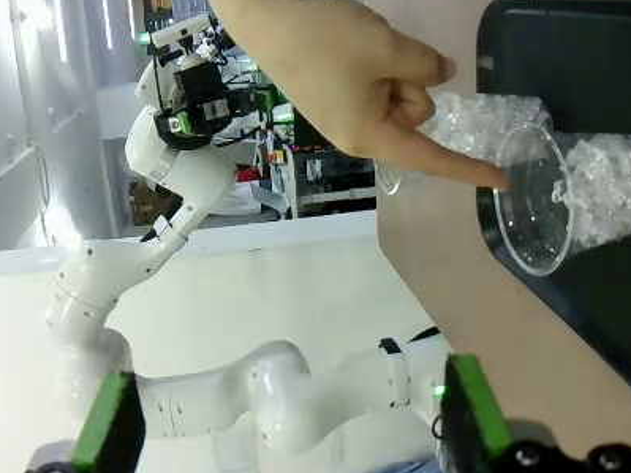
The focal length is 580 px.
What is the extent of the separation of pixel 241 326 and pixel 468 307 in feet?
2.25

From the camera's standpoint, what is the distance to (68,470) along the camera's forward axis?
3.90 inches

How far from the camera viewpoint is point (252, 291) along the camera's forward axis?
4.569ft

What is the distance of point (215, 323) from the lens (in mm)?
1396

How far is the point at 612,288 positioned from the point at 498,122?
0.595 feet

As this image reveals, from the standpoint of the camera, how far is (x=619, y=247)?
1.487 feet

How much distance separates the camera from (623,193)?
0.34 m

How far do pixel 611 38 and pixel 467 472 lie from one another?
16.48 inches

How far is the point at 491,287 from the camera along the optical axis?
781 mm

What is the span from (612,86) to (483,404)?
40.1cm

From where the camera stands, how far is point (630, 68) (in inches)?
15.55

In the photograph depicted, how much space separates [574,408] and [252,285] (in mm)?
939

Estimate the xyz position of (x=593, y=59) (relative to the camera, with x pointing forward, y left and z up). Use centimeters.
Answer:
(44.6, -24.6, 14.7)

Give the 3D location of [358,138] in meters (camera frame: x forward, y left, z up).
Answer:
(0.344, -0.026, 0.059)

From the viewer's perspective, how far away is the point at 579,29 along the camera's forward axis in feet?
1.49

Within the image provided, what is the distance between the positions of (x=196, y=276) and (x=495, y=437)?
1.29 meters

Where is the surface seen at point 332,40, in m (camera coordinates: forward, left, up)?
(0.311, -0.012, 0.109)

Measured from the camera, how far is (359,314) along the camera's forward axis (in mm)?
1449
